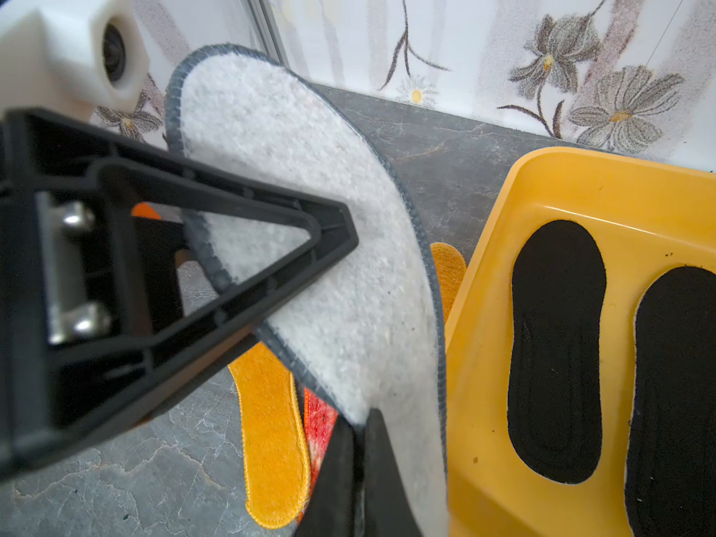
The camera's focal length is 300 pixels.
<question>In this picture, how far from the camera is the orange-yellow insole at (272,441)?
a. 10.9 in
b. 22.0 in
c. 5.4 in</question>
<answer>a</answer>
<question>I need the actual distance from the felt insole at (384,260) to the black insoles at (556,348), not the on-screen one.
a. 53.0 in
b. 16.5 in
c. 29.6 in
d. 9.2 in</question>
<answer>d</answer>
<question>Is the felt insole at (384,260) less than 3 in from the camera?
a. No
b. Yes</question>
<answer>a</answer>
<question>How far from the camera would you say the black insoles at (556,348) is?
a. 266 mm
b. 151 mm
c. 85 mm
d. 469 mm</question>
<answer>a</answer>
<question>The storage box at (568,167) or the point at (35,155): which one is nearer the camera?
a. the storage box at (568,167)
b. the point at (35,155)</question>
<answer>b</answer>
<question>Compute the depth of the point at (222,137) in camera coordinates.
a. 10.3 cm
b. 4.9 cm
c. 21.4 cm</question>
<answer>a</answer>
